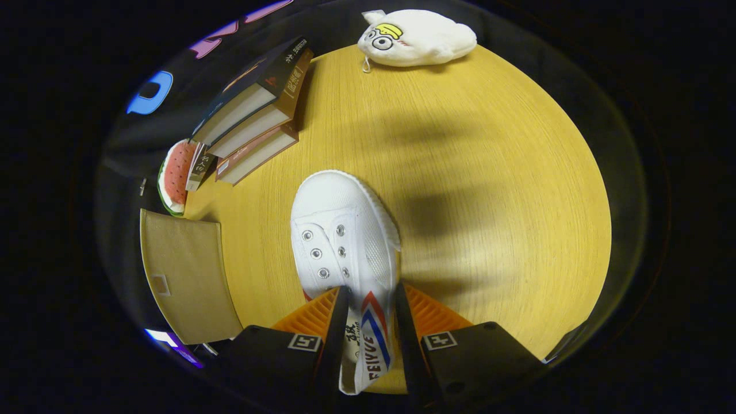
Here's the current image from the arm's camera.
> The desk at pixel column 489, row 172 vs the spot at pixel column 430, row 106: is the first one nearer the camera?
yes
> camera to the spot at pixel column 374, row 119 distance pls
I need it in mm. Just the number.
204
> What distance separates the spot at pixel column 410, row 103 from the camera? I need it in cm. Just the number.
19.2
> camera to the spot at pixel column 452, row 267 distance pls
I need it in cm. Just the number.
15.1
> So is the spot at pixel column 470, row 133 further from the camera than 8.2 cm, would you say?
yes
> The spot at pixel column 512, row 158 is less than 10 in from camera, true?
yes
